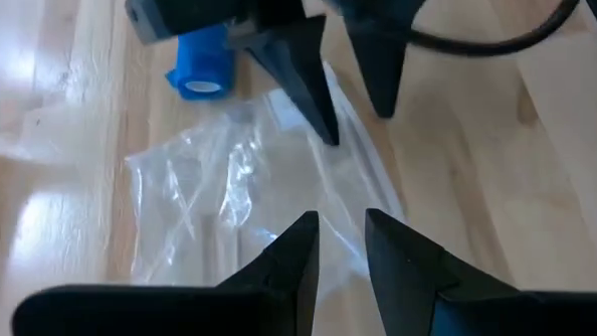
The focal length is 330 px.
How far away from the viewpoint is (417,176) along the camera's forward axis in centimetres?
19.5

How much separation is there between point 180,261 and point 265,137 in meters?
0.100

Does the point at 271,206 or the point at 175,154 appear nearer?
the point at 271,206

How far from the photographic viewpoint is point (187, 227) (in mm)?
223

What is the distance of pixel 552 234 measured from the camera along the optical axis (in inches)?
6.64

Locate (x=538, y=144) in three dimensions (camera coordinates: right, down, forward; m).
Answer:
(0.140, -0.014, 0.184)

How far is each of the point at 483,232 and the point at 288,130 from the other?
13.5 centimetres

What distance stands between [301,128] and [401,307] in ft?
0.536

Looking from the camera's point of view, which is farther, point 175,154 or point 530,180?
point 175,154

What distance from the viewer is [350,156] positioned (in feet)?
0.688

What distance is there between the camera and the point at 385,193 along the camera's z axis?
197mm

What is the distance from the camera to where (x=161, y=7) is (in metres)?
0.106

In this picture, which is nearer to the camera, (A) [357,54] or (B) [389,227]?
(B) [389,227]

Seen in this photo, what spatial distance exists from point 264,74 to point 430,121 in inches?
4.84

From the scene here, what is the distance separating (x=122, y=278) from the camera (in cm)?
22.3

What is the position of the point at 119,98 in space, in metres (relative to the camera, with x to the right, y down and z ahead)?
(-0.149, -0.058, 0.274)

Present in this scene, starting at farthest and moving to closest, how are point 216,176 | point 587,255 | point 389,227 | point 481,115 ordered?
point 216,176 → point 481,115 → point 587,255 → point 389,227

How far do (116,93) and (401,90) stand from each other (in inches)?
9.08

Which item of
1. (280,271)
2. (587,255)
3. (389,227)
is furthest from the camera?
(587,255)

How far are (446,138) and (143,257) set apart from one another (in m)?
0.214

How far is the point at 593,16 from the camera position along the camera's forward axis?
0.649ft

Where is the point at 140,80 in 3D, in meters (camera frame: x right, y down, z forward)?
(-0.132, -0.072, 0.274)

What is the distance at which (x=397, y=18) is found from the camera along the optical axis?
0.542 ft
